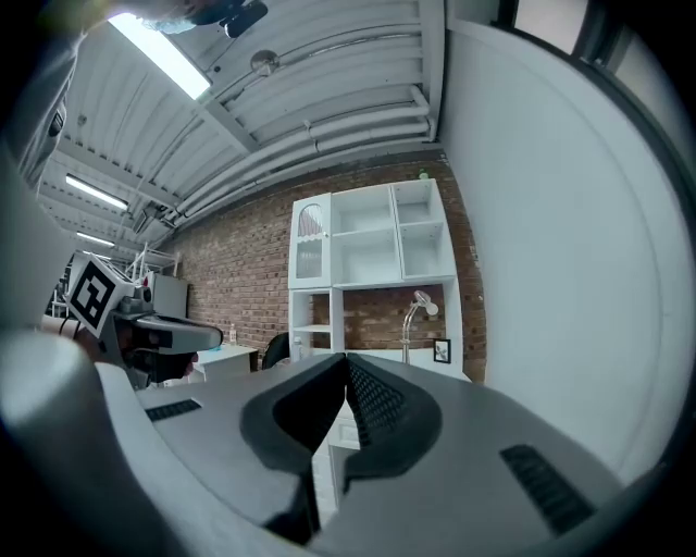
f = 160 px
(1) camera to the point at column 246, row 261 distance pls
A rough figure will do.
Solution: 157 cm.
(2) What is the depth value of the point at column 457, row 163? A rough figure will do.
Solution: 103 cm.
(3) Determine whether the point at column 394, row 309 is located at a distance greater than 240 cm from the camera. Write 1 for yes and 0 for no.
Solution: 0
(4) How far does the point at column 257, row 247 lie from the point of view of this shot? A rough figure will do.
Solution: 156 cm.
